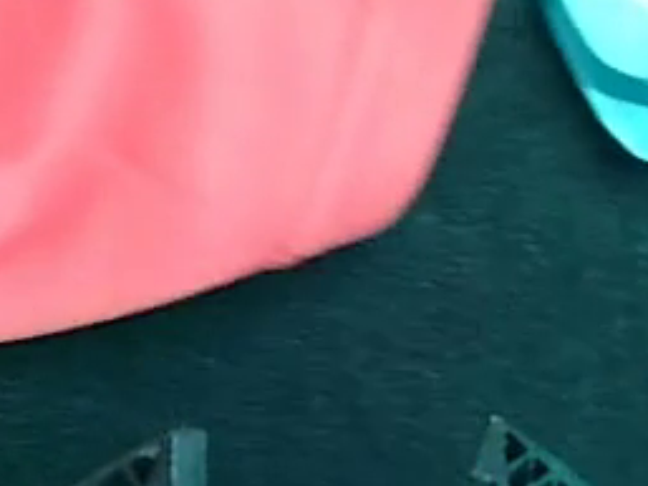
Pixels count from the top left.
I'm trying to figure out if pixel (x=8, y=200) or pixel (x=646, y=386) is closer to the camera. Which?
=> Pixel (x=8, y=200)
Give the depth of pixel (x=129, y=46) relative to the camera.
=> 178 mm
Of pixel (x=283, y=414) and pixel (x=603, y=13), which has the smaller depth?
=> Pixel (x=603, y=13)
